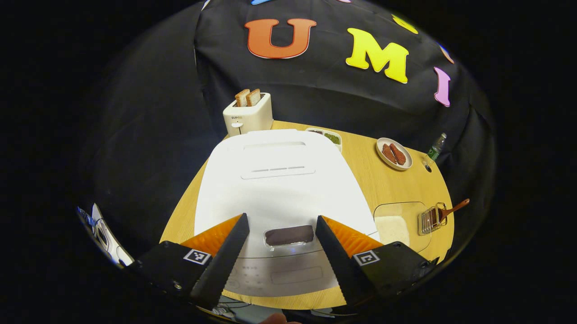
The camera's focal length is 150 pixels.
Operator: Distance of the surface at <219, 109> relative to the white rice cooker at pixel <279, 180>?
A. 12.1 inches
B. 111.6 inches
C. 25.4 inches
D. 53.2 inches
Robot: C.
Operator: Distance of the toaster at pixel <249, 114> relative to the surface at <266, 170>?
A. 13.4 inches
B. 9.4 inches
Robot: B.
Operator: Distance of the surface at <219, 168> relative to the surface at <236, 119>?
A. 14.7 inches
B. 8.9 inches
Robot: B.
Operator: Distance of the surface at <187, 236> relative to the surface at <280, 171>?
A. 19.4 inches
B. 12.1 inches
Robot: B.
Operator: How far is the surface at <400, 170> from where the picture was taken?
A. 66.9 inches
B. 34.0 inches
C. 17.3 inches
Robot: C.
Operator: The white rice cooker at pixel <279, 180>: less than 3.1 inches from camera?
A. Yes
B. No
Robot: B.
